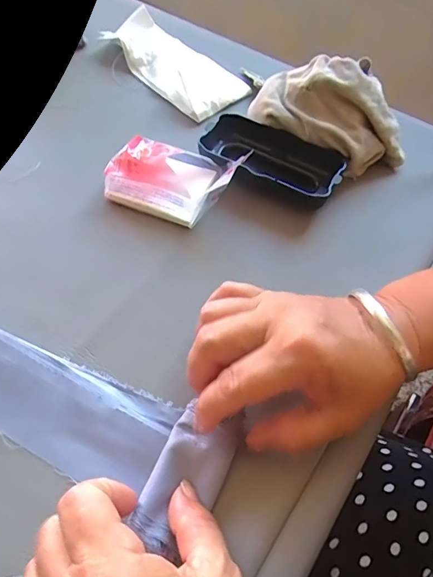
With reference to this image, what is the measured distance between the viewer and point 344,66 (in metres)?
0.335

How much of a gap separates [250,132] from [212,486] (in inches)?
10.67

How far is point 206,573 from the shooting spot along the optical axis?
0.181 metres

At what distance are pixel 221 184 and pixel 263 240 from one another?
52mm

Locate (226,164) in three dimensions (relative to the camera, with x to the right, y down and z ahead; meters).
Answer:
(0.008, -0.095, 0.338)

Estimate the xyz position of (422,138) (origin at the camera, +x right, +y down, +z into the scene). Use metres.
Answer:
(0.186, -0.136, 0.398)

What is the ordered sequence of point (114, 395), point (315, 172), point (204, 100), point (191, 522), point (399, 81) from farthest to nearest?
point (399, 81) > point (204, 100) > point (315, 172) > point (114, 395) > point (191, 522)

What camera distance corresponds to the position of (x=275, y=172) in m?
0.366

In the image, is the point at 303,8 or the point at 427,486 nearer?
the point at 427,486

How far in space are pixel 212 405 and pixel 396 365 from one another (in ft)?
0.310

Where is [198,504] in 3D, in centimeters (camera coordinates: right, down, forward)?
(-0.9, 10.8, 21.9)

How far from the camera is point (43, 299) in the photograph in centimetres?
30.2

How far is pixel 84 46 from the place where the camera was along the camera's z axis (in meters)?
0.448

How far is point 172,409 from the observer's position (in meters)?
0.263

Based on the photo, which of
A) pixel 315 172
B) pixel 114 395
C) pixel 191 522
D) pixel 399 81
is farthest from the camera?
pixel 399 81

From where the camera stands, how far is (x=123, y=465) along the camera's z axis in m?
0.245

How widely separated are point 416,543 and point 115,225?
0.305 m

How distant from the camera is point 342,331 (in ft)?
0.704

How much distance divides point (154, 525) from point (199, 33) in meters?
0.460

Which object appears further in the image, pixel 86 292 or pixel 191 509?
pixel 86 292

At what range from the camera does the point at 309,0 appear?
129.7 centimetres

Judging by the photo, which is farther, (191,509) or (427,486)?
(427,486)

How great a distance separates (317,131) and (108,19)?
0.882 feet
